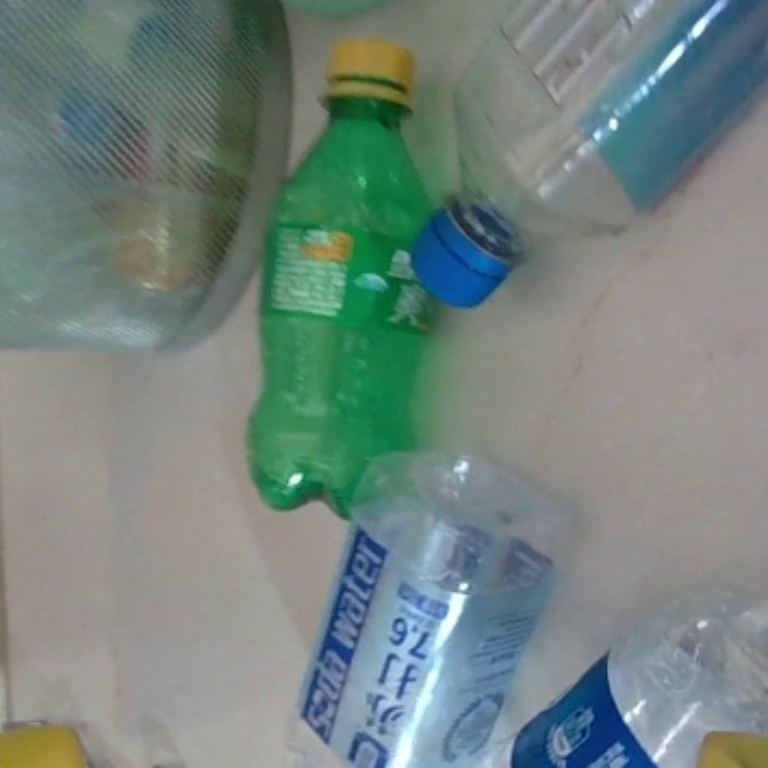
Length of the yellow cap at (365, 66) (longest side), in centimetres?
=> 2.8 centimetres
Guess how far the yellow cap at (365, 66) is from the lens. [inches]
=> 11.1 inches
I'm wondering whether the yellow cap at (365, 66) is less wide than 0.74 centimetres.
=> nope
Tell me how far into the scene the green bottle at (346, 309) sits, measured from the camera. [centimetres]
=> 27.7 centimetres
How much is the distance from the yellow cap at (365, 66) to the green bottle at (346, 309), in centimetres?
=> 8.2 centimetres
